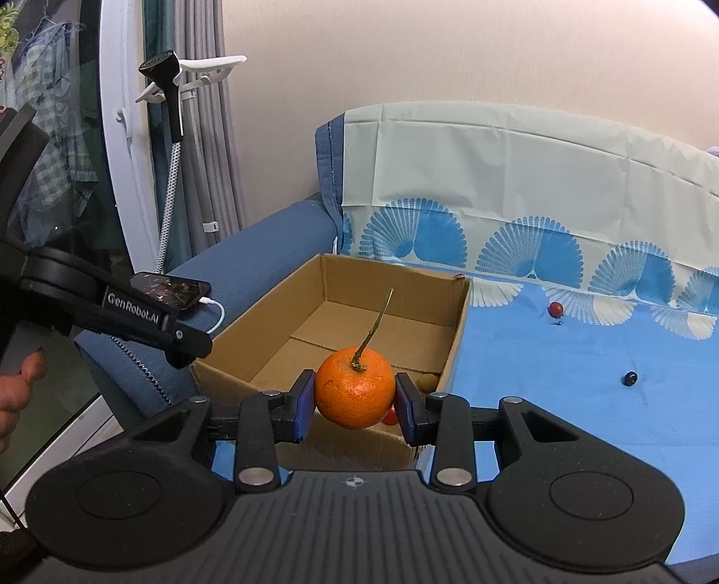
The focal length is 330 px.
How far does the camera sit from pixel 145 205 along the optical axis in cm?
100.3

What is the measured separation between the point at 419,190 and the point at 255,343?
52.0cm

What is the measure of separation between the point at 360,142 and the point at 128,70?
2.882ft

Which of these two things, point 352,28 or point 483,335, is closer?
point 483,335

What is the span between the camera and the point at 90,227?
4.237ft

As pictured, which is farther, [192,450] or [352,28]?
[352,28]

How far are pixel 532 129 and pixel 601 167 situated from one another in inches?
7.65

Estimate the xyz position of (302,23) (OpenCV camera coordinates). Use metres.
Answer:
(-0.167, -0.869, 0.778)

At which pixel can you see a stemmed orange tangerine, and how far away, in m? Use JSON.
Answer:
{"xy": [353, 394], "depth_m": 0.124}

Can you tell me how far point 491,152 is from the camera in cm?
68.0

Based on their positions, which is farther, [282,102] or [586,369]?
[282,102]

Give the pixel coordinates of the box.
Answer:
(454, 342)

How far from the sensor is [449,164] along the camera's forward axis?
721 mm

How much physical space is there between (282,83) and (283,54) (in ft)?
0.351

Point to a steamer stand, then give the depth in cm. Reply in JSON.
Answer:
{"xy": [172, 103], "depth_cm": 67.7}

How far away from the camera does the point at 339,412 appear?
12.5 centimetres

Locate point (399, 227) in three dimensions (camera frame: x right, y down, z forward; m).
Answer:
(0.104, -0.181, 0.799)

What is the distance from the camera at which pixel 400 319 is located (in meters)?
0.614

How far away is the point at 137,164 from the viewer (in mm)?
920

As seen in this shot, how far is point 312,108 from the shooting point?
924mm
